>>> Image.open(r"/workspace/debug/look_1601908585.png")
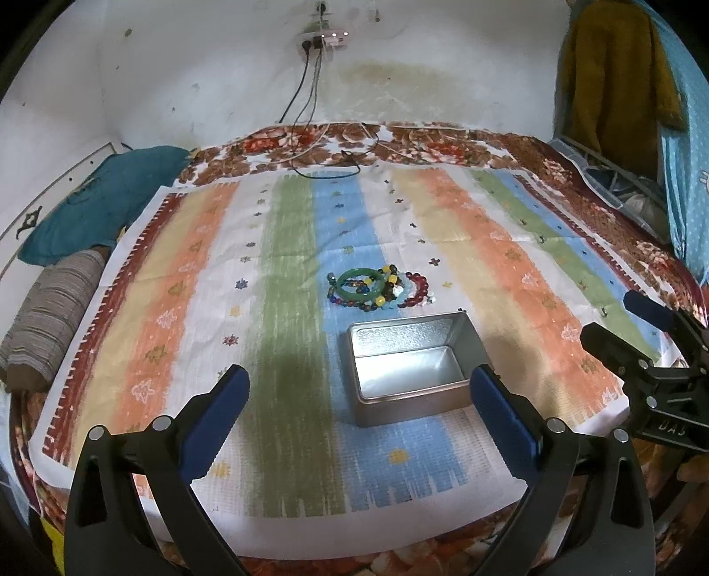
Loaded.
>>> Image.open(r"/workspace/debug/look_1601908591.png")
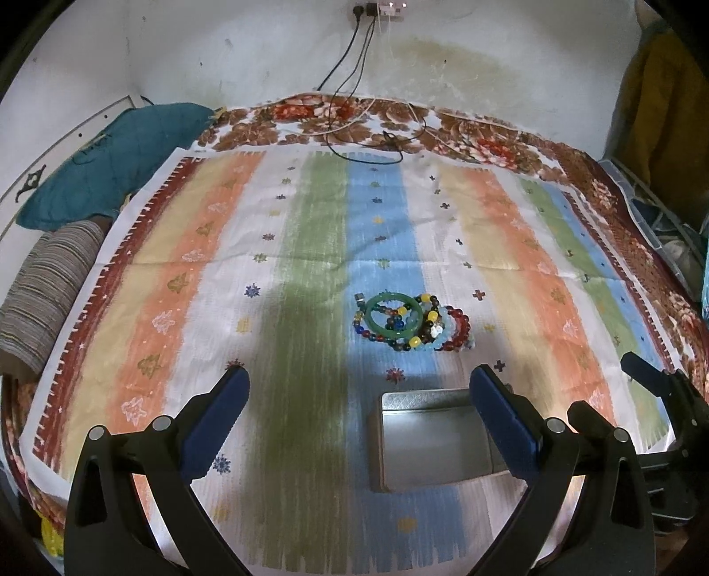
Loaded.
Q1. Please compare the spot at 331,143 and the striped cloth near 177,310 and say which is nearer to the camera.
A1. The striped cloth near 177,310 is closer to the camera.

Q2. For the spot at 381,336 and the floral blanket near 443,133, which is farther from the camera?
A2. The floral blanket near 443,133.

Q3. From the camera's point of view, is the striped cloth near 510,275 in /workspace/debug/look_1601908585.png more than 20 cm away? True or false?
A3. true

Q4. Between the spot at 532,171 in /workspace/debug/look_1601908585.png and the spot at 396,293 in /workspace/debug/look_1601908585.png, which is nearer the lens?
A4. The spot at 396,293 in /workspace/debug/look_1601908585.png, I think.

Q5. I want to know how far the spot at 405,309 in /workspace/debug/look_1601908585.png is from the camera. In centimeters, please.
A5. Approximately 39.2 cm.

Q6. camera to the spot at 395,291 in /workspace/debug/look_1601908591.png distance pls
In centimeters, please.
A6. It's roughly 38.4 cm from the lens.

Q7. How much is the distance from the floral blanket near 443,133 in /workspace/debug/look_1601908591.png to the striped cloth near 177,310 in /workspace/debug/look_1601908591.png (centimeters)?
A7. It's about 86.3 cm.

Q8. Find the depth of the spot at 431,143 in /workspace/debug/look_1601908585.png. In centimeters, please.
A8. It's roughly 88.4 cm from the lens.

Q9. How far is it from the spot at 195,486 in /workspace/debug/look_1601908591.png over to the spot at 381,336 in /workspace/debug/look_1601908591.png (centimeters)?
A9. 28.6 cm

